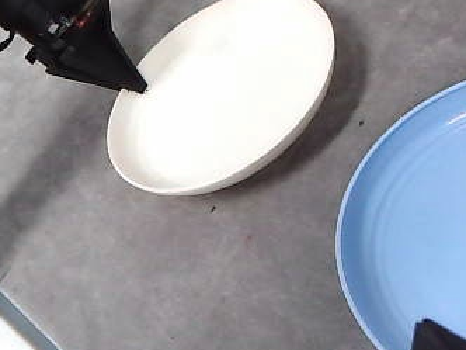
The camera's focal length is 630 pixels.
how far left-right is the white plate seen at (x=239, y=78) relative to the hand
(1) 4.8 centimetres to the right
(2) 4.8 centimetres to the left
(1) 4.8 centimetres to the right
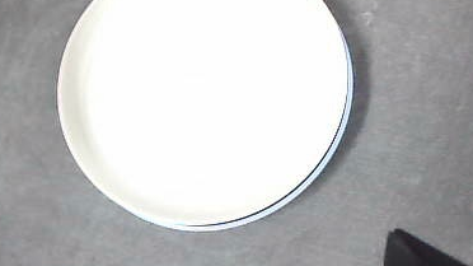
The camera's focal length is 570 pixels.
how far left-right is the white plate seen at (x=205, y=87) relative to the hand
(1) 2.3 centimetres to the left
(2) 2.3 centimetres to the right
(2) 2.3 centimetres to the right
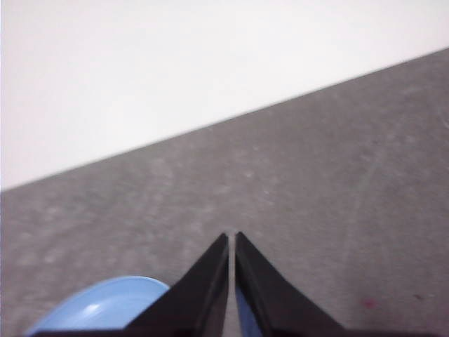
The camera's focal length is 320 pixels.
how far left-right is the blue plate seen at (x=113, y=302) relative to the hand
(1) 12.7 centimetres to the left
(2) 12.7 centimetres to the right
(1) 12.7 centimetres to the left
